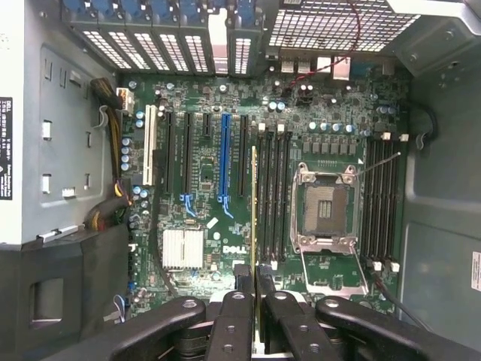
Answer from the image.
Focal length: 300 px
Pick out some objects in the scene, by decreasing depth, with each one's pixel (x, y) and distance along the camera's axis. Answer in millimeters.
- green motherboard: [304, 180], 332 mm
- silver heatsink: [181, 249], 328 mm

